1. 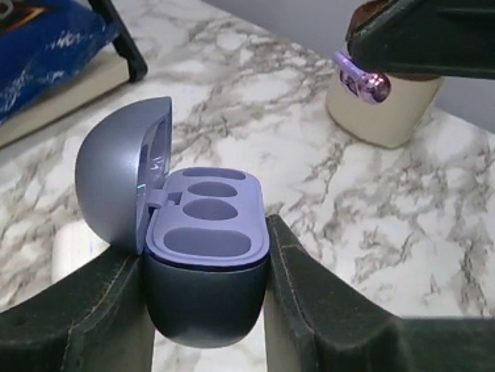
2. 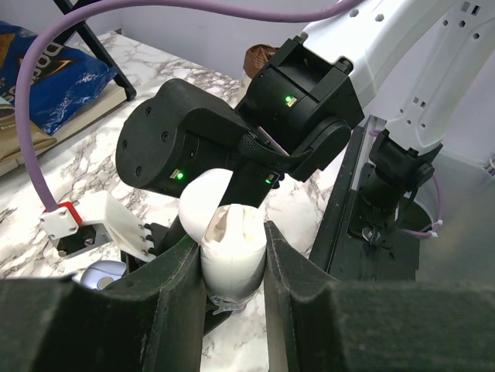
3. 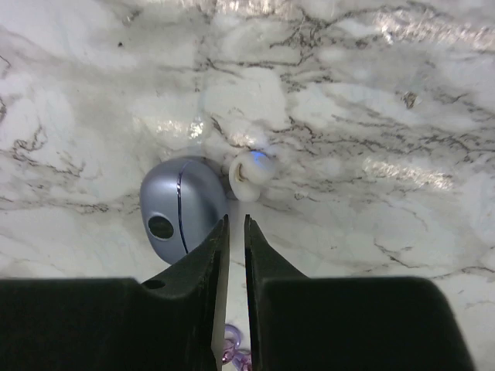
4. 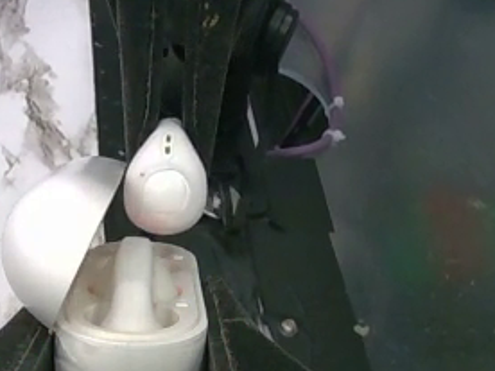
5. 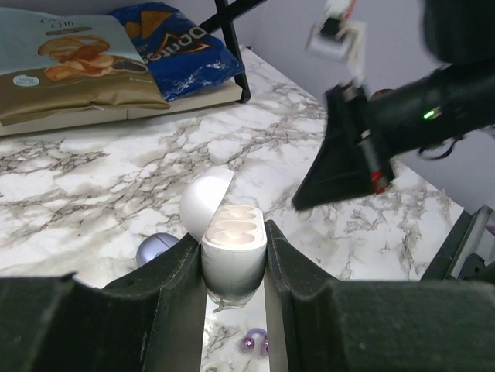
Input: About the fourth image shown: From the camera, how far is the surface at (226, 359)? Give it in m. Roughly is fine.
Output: 0.10 m
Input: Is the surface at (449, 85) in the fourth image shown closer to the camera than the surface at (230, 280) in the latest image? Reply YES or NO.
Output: NO
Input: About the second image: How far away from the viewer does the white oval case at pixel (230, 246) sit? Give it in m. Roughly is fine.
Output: 0.10 m
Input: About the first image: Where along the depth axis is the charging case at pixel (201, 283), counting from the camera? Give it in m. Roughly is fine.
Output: 0.10 m
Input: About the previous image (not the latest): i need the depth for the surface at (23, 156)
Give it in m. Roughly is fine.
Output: 0.47 m
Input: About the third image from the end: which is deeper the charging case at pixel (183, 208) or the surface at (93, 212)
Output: the surface at (93, 212)
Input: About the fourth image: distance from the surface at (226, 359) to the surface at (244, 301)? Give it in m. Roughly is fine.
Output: 0.34 m
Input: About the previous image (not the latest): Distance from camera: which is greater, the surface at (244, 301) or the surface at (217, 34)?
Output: the surface at (244, 301)
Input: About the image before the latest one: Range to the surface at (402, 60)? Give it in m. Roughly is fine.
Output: 0.63 m
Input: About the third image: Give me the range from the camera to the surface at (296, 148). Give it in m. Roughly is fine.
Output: 0.15 m
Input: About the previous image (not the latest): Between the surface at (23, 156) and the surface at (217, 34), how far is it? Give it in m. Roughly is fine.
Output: 0.37 m
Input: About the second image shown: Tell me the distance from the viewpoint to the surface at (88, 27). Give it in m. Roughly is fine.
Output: 0.56 m
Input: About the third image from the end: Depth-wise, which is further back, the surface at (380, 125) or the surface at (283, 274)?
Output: the surface at (380, 125)
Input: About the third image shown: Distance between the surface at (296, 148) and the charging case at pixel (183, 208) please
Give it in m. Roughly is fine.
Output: 0.06 m
